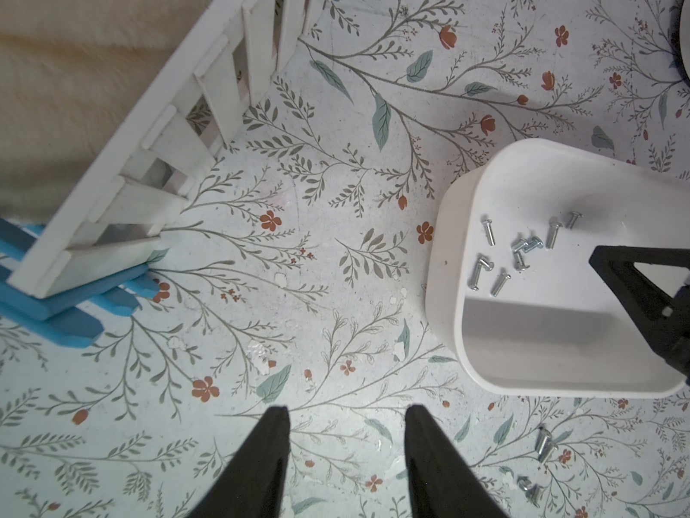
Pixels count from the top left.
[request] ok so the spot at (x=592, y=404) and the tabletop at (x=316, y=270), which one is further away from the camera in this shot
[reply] The spot at (x=592, y=404)
